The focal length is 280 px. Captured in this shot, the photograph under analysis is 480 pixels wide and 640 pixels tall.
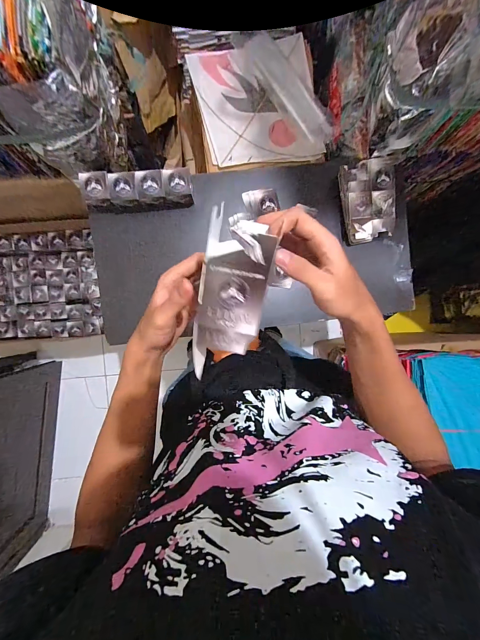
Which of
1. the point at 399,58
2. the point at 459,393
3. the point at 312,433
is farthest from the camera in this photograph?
the point at 459,393

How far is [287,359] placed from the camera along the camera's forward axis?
493mm

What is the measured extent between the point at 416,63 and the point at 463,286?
103.6 centimetres

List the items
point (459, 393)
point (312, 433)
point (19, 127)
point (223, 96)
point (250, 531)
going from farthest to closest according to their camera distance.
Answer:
point (223, 96) > point (459, 393) > point (19, 127) > point (312, 433) > point (250, 531)

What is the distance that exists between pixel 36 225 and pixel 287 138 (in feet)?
2.836

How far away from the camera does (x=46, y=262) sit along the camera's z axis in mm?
1054

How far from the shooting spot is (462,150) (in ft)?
2.539

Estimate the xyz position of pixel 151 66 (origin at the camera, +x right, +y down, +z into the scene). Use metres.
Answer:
(-0.289, -0.827, 0.928)

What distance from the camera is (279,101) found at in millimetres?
819

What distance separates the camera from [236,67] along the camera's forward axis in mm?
816

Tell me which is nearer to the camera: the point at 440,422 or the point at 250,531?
the point at 250,531

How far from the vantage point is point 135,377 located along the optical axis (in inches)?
13.27

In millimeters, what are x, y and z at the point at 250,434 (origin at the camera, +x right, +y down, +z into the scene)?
(11, 124, 307)

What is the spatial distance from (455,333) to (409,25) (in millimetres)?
1231

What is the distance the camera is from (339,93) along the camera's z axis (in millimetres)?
808

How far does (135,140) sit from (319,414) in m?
1.391

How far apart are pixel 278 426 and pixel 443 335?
146.7 centimetres

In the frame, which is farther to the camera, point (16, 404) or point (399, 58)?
point (16, 404)

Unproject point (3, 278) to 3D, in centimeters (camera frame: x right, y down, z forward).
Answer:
(-86.5, -15.2, 104.1)

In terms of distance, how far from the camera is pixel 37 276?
1053 mm

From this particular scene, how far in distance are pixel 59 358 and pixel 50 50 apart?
1336mm

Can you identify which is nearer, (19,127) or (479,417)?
(19,127)

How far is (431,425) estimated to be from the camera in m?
0.343
